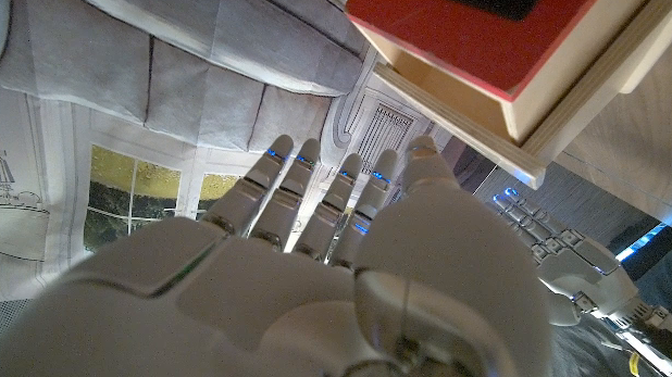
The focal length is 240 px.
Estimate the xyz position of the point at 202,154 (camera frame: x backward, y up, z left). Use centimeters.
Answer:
(-51.4, 6.4, 27.6)

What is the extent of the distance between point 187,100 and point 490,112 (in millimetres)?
491

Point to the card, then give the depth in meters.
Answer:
(470, 38), 0.108 meters

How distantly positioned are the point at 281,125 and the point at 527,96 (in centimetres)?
51.5

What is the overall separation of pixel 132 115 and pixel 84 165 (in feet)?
0.454

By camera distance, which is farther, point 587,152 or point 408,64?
point 587,152

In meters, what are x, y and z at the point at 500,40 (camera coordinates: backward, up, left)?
(-0.100, 0.056, -0.068)

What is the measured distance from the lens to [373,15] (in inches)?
5.72

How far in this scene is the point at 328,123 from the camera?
0.620 metres

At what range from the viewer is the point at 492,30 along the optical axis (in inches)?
4.02

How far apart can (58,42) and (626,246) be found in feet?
7.891

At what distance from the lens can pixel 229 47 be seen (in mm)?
441

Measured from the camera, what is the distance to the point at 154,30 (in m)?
0.409

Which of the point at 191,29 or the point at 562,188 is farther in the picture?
the point at 562,188

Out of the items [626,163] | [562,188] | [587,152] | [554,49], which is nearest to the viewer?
[554,49]

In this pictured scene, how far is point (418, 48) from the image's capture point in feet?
0.411

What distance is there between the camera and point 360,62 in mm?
569

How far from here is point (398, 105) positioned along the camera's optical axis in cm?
68.2
